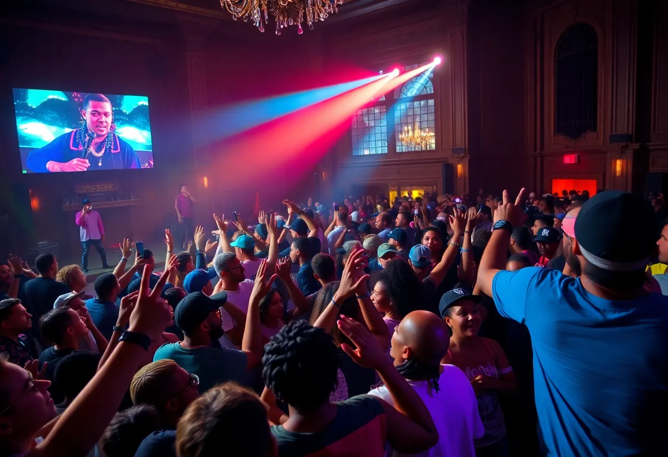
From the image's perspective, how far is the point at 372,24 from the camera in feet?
54.9

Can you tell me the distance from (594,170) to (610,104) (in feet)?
6.56

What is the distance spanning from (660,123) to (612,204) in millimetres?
14037

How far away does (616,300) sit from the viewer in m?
1.46

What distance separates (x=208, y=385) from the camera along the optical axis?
7.70ft

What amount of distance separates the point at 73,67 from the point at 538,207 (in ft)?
44.2

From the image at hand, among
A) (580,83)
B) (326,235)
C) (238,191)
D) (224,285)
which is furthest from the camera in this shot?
(238,191)

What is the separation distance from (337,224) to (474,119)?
10.7 metres

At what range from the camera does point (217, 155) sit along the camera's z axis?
647 inches

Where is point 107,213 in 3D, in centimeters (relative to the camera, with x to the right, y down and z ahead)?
(-719, -48, 1398)

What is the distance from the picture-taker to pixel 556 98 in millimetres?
14727

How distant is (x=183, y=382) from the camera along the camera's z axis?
191 cm

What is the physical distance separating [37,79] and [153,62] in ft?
11.5

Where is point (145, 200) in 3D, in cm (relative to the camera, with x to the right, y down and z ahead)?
(-634, -95, 1481)

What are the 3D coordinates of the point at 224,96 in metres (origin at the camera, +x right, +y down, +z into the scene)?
(-4.08, -4.93, 16.50)

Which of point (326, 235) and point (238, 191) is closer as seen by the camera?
point (326, 235)

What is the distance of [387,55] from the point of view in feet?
54.6

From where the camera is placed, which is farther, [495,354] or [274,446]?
[495,354]

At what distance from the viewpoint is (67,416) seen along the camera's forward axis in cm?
127

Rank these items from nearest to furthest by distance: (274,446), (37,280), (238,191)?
(274,446) → (37,280) → (238,191)

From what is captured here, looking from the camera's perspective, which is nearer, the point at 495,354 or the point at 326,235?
the point at 495,354

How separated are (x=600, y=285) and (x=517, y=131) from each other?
51.8 feet

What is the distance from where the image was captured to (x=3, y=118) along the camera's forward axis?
12.0 metres
